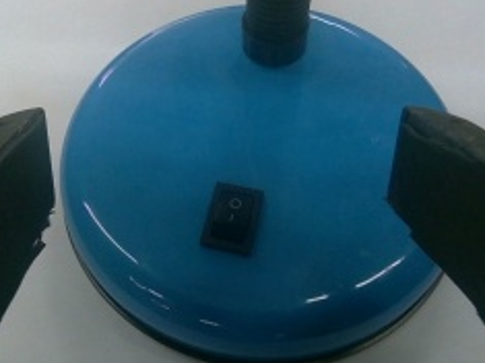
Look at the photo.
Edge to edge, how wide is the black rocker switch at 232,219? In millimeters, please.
15 millimeters
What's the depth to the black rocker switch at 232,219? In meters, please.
0.134 meters
